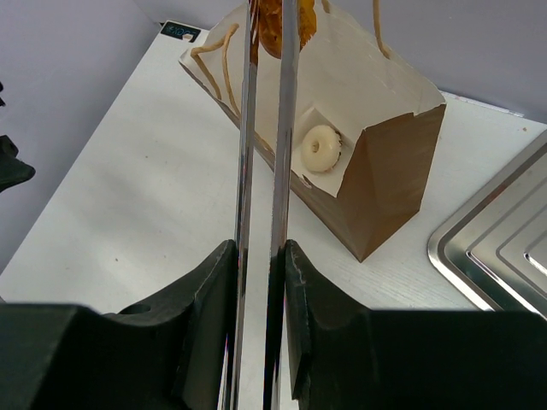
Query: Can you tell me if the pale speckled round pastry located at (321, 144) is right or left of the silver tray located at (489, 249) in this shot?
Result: left
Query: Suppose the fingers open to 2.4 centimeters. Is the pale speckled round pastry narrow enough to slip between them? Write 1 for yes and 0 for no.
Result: 0
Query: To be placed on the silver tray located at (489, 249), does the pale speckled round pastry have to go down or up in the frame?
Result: down
